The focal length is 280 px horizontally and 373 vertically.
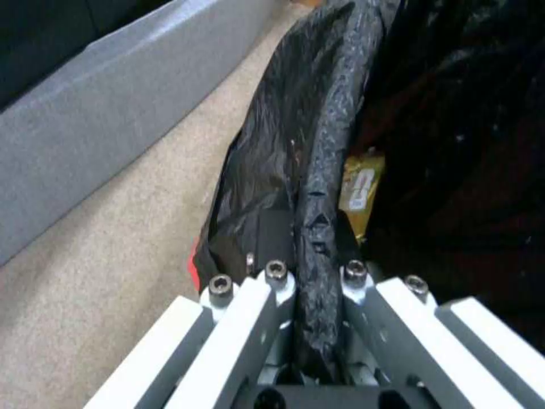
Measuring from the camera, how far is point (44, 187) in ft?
1.454

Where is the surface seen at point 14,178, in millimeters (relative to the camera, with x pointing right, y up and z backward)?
(-381, 29, -402)

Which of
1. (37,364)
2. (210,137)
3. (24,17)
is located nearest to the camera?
(24,17)

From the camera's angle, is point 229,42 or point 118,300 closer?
point 118,300

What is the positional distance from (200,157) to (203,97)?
14.3cm

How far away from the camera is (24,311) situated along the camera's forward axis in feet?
1.377

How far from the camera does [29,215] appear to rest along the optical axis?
1.457 ft

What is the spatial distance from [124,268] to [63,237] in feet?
0.402

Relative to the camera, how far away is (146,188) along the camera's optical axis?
0.546m

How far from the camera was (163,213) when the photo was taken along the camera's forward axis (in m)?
0.523

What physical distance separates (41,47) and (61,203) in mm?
200

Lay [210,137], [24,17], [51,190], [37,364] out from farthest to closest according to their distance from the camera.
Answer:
[210,137], [51,190], [37,364], [24,17]

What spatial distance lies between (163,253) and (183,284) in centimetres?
6.1

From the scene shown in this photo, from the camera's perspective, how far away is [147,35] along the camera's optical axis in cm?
48.7

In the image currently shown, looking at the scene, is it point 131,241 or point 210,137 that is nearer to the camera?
point 131,241

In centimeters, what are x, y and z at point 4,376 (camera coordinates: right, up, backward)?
(-37.0, -17.8, -37.8)

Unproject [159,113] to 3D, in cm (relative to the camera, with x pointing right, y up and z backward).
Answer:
(-23.6, 14.2, -57.4)

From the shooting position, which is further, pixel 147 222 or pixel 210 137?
pixel 210 137

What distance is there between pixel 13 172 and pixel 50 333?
185mm

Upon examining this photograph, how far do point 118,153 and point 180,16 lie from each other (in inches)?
9.13

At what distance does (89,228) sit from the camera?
49.5 cm

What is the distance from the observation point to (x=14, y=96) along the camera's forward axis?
0.368 m

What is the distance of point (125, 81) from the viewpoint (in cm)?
48.1
